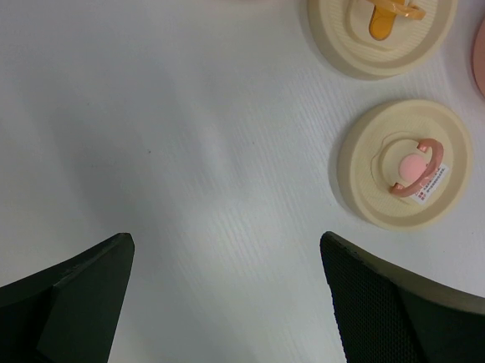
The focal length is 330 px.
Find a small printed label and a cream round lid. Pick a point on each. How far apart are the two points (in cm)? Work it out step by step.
Small printed label: pixel (421, 196), depth ~ 28.4 cm
Cream round lid: pixel (405, 156), depth ~ 27.6 cm
Difference across the image ~ 3.9 cm
Depth difference = 28.4 - 27.6 = 0.8 cm
Total distance = sqrt(difference across the image**2 + depth difference**2) = sqrt(3.9**2 + 0.8**2) = 4.0 cm
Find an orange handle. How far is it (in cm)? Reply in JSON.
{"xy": [410, 11], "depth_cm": 23.3}
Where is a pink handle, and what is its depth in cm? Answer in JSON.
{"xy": [398, 189], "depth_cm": 27.8}
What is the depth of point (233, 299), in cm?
30.0
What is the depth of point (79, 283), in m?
0.097
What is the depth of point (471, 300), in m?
0.073
